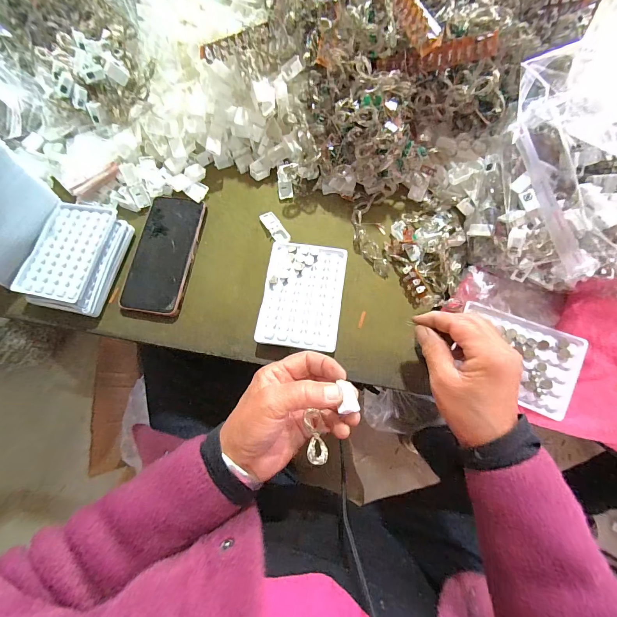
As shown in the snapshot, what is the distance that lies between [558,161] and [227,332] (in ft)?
1.37

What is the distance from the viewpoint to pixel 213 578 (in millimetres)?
213

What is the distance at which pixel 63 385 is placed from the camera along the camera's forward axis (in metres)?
1.09

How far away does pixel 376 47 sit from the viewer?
0.35 meters

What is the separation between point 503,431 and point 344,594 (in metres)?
0.18

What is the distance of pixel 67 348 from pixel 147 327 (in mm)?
942

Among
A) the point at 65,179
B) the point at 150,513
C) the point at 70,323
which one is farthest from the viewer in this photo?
the point at 65,179

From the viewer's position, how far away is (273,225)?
16.71 inches

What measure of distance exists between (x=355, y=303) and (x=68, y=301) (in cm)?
34.7

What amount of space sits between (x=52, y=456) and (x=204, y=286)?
113.7 centimetres

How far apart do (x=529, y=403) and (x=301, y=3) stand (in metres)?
0.54

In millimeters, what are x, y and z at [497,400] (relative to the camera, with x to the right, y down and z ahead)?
(154, 75, 256)

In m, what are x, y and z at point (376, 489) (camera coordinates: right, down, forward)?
(0.210, 0.558, 0.967)

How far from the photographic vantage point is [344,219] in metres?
0.43

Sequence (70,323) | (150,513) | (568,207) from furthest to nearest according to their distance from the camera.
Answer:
1. (70,323)
2. (568,207)
3. (150,513)

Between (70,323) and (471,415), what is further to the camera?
(70,323)

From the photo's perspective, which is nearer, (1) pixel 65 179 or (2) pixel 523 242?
(2) pixel 523 242

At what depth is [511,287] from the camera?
0.38 metres

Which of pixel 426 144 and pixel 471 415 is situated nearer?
pixel 471 415

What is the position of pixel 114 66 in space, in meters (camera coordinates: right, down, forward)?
(-0.249, -0.311, 0.403)

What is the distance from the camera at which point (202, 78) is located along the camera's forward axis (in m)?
0.39

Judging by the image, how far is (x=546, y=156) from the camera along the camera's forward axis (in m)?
0.34

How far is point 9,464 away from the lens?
1062mm
